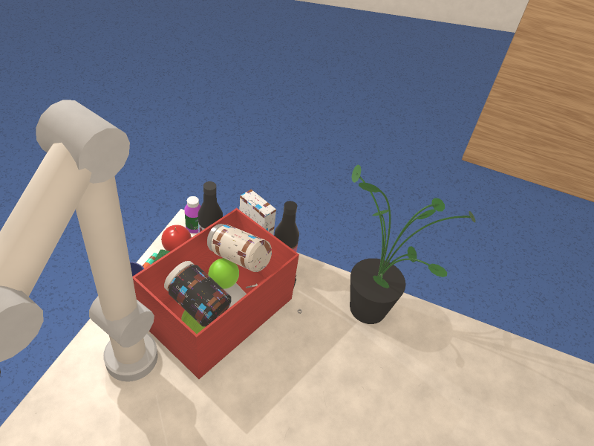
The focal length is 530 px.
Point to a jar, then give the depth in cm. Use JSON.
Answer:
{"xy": [240, 247], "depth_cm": 112.1}

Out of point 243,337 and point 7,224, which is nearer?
point 7,224

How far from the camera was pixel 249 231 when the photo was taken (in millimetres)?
1261

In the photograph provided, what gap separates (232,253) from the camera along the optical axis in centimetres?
113.3

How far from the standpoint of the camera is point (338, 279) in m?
1.357

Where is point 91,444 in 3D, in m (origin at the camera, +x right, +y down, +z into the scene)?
(-0.395, 0.427, 1.012)

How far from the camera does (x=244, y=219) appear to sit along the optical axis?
1249 millimetres

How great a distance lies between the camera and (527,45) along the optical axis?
243.4 cm

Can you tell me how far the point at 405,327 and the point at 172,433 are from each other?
58.3cm

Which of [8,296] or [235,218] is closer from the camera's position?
[8,296]

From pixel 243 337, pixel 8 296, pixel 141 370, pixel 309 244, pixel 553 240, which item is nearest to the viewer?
pixel 8 296

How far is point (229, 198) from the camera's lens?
8.359 feet

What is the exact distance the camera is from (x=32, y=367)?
1.856 m

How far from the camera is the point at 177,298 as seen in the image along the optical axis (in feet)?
3.607

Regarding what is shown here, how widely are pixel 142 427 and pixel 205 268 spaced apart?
392 mm

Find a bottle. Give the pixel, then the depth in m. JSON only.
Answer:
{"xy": [191, 214], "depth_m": 1.360}

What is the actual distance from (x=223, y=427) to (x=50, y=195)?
62.5 centimetres

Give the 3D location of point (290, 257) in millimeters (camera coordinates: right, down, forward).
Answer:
(-14, 79, 1197)

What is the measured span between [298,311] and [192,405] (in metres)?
0.328
